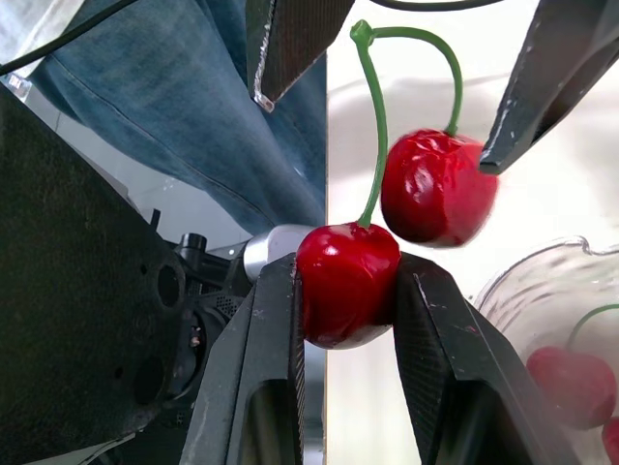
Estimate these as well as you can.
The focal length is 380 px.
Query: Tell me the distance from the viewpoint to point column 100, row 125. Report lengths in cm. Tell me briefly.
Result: I'd say 48.0 cm.
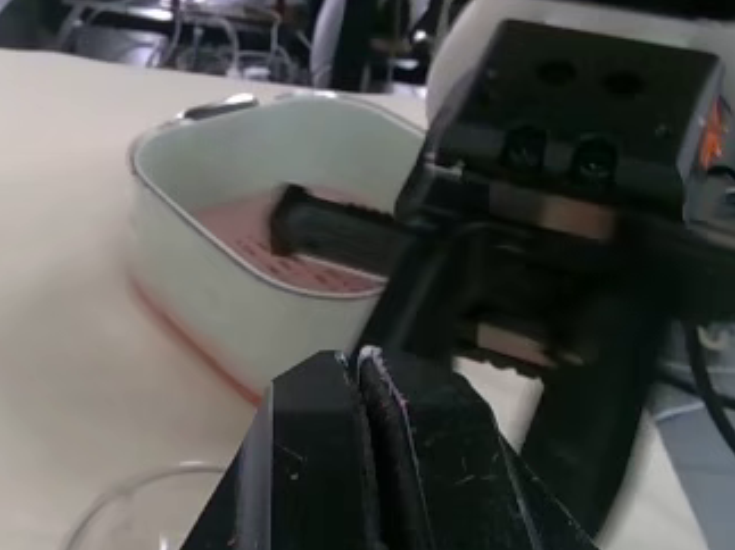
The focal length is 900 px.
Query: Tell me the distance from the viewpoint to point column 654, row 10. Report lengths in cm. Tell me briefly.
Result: I'd say 12.8 cm.
